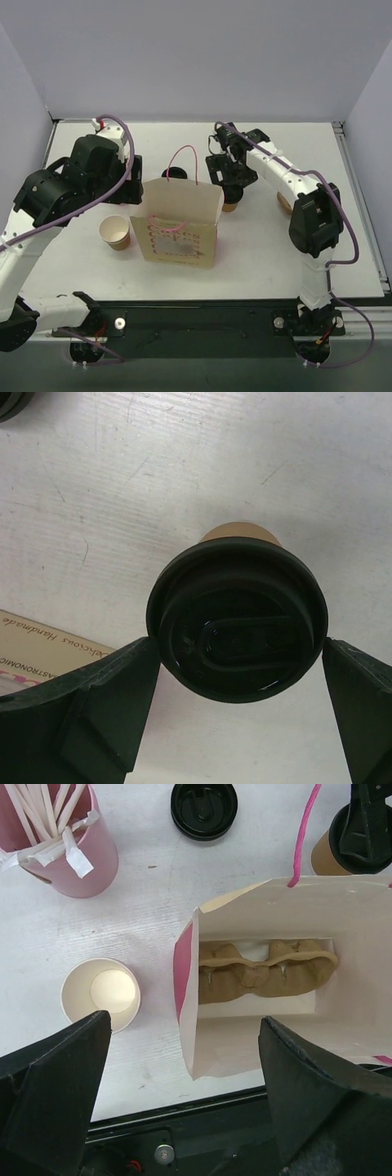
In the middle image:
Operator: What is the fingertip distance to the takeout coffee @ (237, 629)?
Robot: 6 millimeters, roughly.
